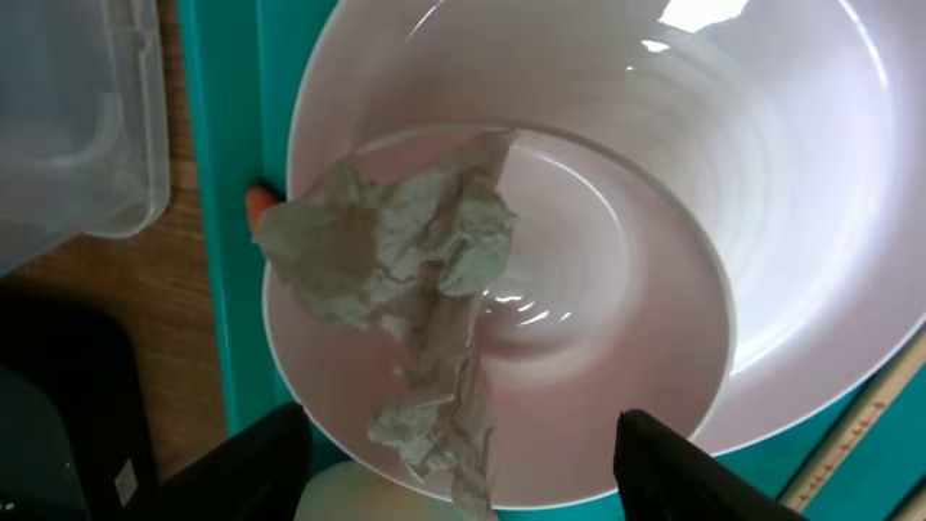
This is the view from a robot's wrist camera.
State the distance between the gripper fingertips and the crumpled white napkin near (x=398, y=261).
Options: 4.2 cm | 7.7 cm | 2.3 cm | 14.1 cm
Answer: 4.2 cm
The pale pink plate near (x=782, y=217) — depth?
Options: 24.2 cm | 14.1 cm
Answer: 14.1 cm
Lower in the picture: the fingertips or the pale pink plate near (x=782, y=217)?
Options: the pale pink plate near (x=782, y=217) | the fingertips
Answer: the fingertips
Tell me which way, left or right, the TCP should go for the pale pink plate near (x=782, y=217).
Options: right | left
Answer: right
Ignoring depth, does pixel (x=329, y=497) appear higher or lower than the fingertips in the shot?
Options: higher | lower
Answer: lower
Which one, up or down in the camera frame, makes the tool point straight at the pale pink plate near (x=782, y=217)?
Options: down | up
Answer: up
